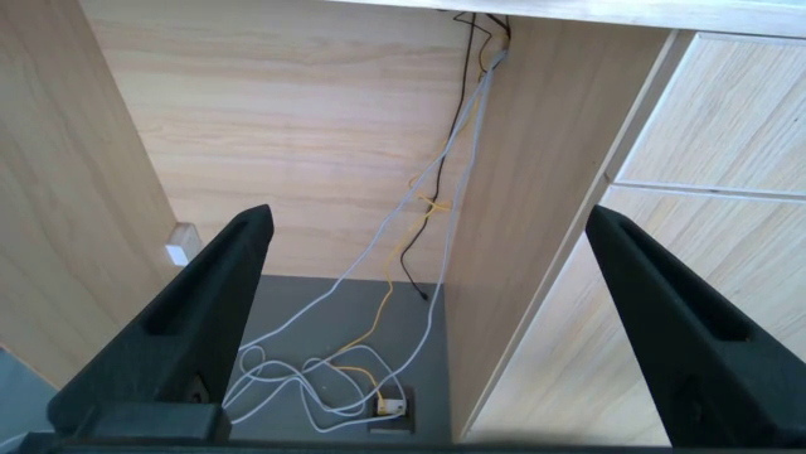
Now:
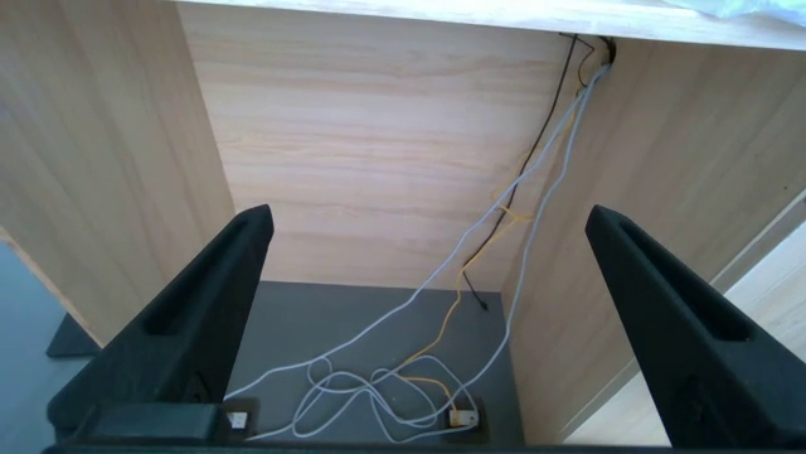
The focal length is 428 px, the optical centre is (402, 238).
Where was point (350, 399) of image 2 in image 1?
[279, 387]
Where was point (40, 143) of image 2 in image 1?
out of view
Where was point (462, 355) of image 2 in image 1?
[397, 345]
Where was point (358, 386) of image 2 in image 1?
[288, 375]
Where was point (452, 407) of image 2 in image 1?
[378, 396]
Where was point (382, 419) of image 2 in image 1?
[309, 407]
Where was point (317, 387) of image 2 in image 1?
[248, 376]
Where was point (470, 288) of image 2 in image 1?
[409, 279]
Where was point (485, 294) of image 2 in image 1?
[424, 285]
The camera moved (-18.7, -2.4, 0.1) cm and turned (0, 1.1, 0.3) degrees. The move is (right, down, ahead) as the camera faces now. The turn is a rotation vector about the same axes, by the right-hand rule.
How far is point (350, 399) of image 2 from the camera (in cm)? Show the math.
Same point in image 1: (279, 387)
Lens distortion: small
Without the rotation = (279, 387) rotated by (0, -1.1, -0.3) degrees = (271, 389)
Disparity in x = 271 - 350 = -79 px
Pixels from centre = 271 - 402 = -131 px
Depth = (focal length × move right - pixels from centre × move ahead) / disparity = (428 × (-18.7) - (-131) × 0.1) / (-79) = (-8003.6 - (-13.1)) / (-79) = -7990.5 / (-79) = 101.1 cm
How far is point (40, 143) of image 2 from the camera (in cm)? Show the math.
Same point in image 1: out of view, so can't triangulate
Depth by eye ≈ 45.2 cm
